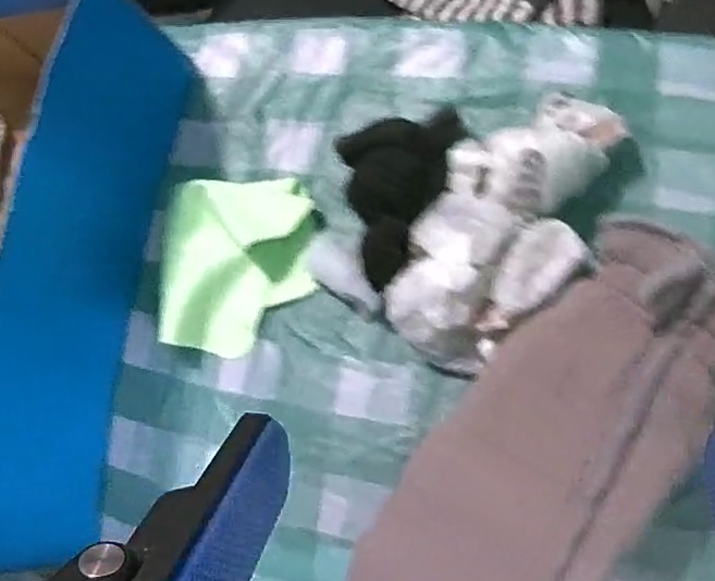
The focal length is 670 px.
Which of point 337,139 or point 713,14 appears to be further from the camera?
point 713,14

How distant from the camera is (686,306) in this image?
22.2 cm

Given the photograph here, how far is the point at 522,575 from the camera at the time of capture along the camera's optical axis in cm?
21.6

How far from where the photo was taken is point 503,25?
0.339m

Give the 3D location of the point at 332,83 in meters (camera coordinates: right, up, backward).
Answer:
(-0.017, 0.116, -0.367)

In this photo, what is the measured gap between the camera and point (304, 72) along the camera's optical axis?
0.376m

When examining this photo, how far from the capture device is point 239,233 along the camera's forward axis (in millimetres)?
338

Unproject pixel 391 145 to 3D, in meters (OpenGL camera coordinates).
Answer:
(0.015, 0.066, -0.304)

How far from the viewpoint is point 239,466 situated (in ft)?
0.342

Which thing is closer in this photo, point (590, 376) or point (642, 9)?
point (590, 376)

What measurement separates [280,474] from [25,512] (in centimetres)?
25.7

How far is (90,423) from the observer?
0.355 m

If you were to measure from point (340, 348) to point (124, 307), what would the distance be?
136mm

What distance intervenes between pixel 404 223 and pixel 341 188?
0.059 metres

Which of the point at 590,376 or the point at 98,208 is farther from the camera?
the point at 98,208

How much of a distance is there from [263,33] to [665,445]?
0.325m

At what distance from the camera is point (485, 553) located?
23.0cm
